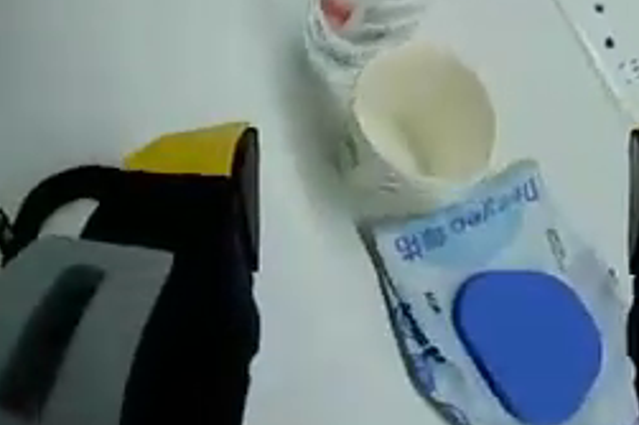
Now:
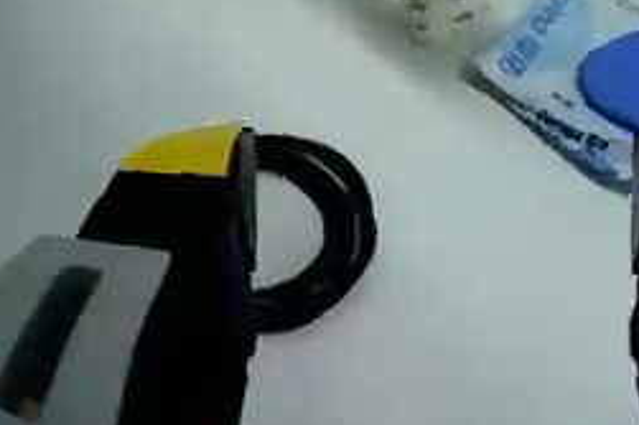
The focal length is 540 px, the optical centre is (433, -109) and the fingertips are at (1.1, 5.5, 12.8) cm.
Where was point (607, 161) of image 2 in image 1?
[434, 375]
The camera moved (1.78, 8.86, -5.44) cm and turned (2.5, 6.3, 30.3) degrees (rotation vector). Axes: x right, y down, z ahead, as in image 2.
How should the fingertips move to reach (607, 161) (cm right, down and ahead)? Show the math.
Same point in image 1: (434, 375)
Lens distortion: too large to triangulate
Depth by eye ≈ 24.1 cm
Right of the camera ≈ 8.9 cm
Down from the camera ≈ 13.9 cm
Offset = (right, down, depth) - fingertips = (8.9, 13.9, 24.1) - (1.1, 5.5, 12.8) = (7.8, 8.4, 11.3) cm
Between the fingers? no
